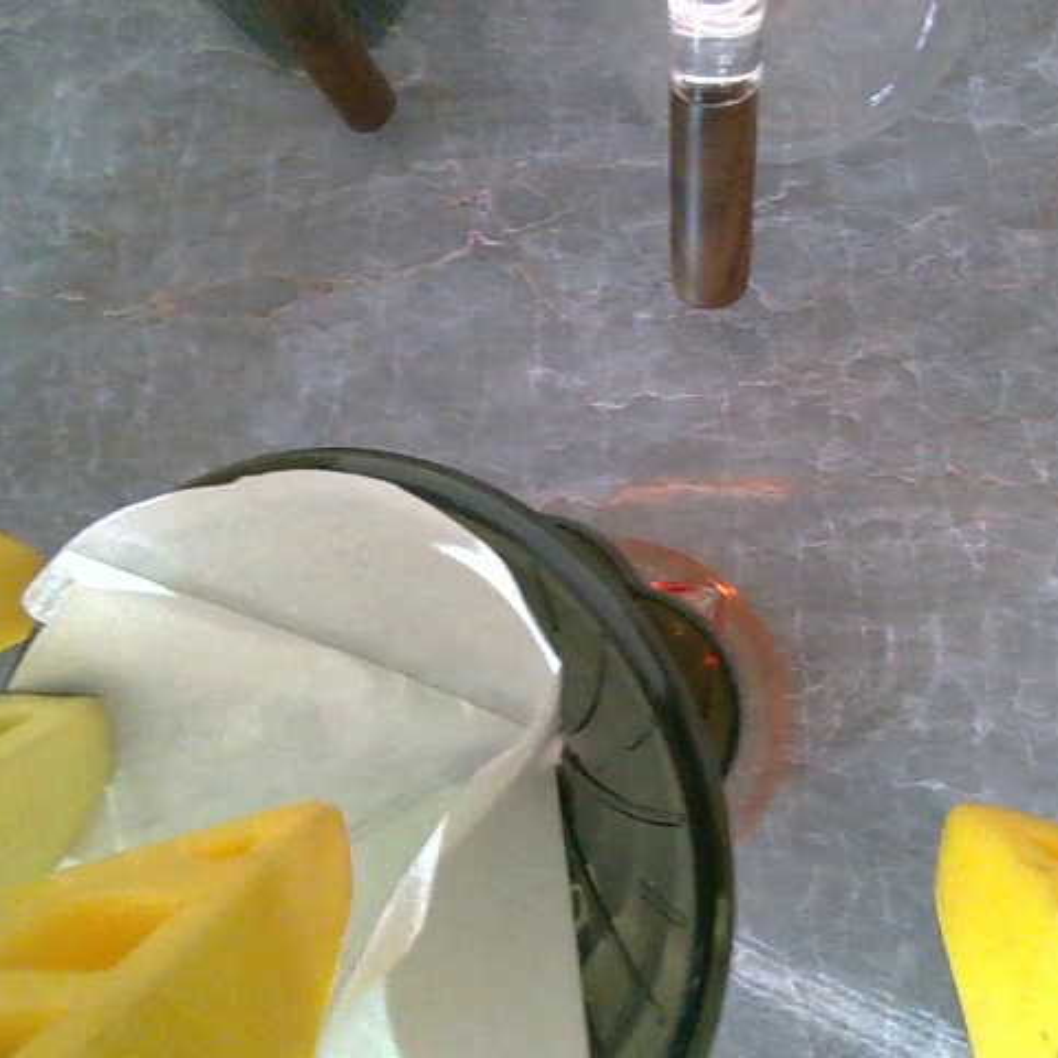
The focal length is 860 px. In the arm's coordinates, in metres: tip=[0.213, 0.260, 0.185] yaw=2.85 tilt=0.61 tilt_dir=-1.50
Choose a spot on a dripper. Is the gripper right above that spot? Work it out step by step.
Dripper: pixel (644, 730)
Where the gripper would land: (654, 836)
Gap right in the picture ≈ -0.002 m
Gap up in the picture ≈ 0.012 m
Picture right, in the arm's axes = (cos(yaw), sin(yaw)) = (cos(2.85), sin(2.85)) = (-0.958, 0.287)
Picture up, in the arm's axes = (-sin(yaw), cos(yaw)) = (-0.287, -0.958)
Move = gap right × picture right + gap up × picture up = -0.002 × (-0.958, 0.287) + 0.012 × (-0.287, -0.958) = (-0.002, -0.012) m
Target = tip + move = (0.213, 0.260) + (-0.002, -0.012) = (0.211, 0.248) m
Length of the move = √((-0.002)² + (-0.012)²) = 0.012 m
Lined up (within 0.02 m)? 0.012 < 0.02, so yes
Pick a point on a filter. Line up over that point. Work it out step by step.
Filter: pixel (305, 640)
Where the gripper would land: (654, 836)
Gap right in the picture ≈ -0.045 m
Gap up in the picture ≈ 0.022 m
Picture right, in the arm's axes = (cos(yaw), sin(yaw)) = (cos(2.85), sin(2.85)) = (-0.958, 0.287)
Picture up, in the arm's axes = (-sin(yaw), cos(yaw)) = (-0.287, -0.958)
Move = gap right × picture right + gap up × picture up = -0.045 × (-0.958, 0.287) + 0.022 × (-0.287, -0.958) = (0.037, -0.034) m
Target = tip + move = (0.213, 0.260) + (0.037, -0.034) = (0.250, 0.226) m
Length of the move = √(0.037² + (-0.034)²) = 0.050 m
Lined up before the move (within 0.02 m)? 0.050 ≥ 0.02, so no
